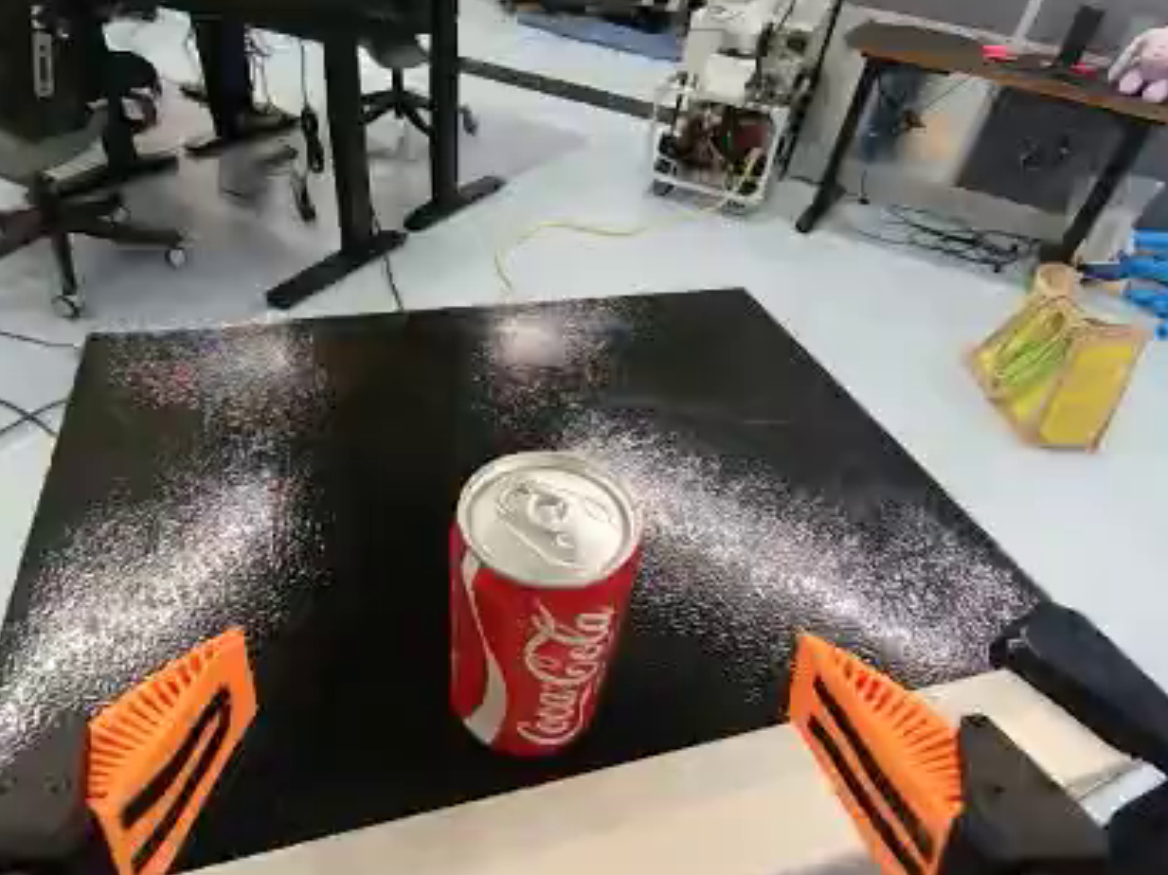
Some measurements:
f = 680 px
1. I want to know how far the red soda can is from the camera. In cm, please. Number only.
19.2
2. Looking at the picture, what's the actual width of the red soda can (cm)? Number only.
5.6
